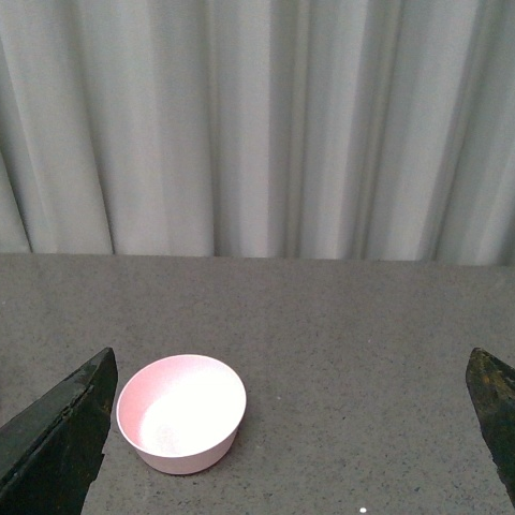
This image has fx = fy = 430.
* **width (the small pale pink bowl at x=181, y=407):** 118 millimetres.
